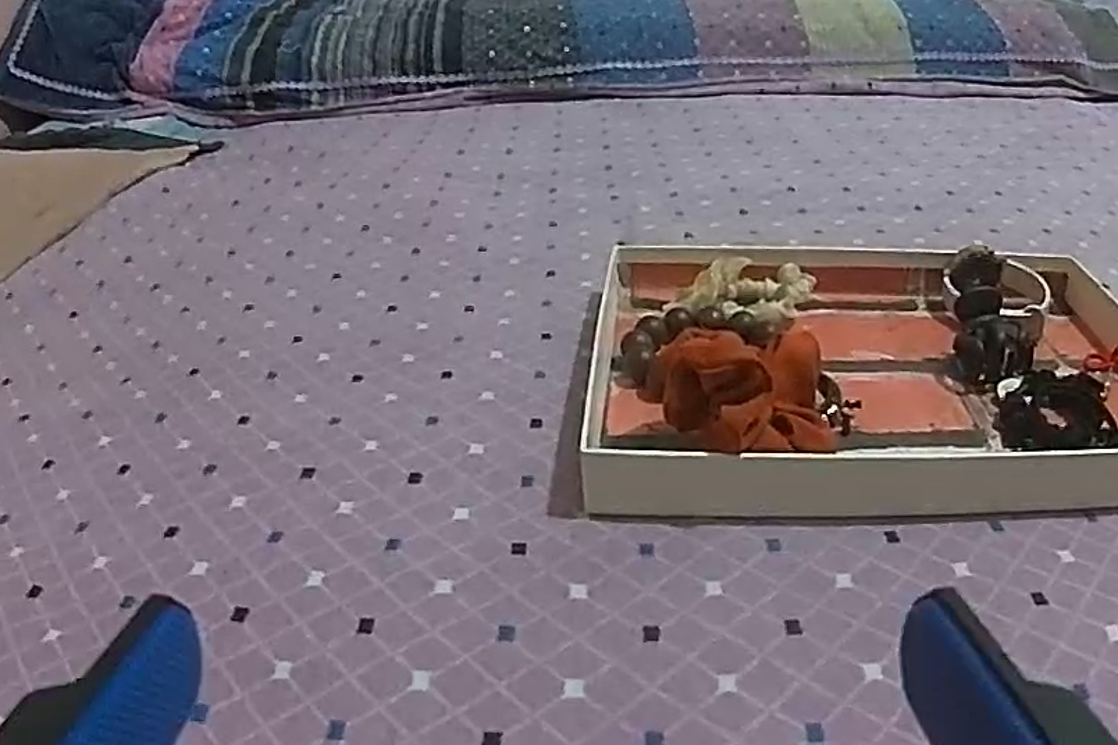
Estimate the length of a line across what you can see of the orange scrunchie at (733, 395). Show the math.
True size ~ 4.8 cm
Edges: (740, 337), (740, 452)
Apparent size = 452 - 337 = 115 px
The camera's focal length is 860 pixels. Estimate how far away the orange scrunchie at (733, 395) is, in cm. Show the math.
Depth = focal length * true size / apparent size = 860 * 4.8 / 115 = 35.9 cm
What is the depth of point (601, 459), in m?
0.363
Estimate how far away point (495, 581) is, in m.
0.339
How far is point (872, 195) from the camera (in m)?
0.733
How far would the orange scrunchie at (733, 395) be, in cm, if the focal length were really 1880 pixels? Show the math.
Depth = focal length * true size / apparent size = 1880 * 4.8 / 115 = 78.5 cm
